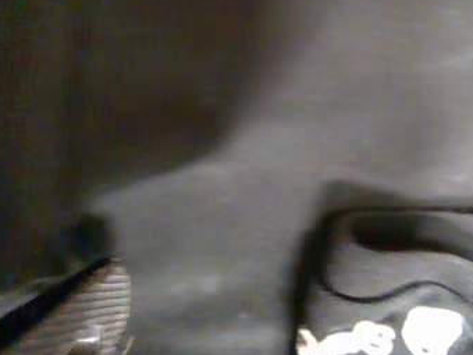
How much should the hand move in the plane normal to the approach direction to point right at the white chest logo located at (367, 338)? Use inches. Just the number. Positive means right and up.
(+0.7, -1.6)

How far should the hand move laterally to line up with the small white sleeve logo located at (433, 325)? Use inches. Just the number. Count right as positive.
+1.5

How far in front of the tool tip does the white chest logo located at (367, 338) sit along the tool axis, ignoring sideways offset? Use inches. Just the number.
0.8

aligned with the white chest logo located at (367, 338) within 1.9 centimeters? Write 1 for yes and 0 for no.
0

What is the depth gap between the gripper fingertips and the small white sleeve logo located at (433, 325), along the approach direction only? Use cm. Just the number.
2.4

